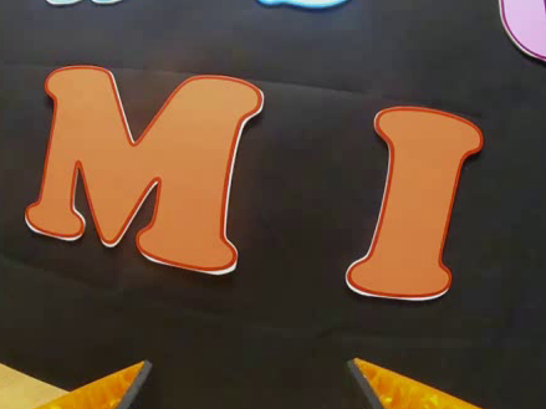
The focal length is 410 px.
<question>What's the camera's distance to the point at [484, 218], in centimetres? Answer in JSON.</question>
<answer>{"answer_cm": 52.3}</answer>
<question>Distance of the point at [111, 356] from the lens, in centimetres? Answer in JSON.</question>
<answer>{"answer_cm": 58.5}</answer>
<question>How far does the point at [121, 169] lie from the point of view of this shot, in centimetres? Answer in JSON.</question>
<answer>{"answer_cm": 55.4}</answer>
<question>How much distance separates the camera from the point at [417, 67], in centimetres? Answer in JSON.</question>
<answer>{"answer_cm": 53.2}</answer>
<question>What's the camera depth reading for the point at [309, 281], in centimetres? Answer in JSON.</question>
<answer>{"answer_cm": 54.1}</answer>
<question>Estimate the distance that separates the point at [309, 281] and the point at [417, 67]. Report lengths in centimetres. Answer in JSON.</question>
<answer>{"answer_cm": 38.6}</answer>
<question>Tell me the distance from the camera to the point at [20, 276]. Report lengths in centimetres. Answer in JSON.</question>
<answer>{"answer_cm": 58.2}</answer>
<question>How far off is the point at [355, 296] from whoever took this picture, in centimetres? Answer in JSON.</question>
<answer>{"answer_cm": 53.7}</answer>
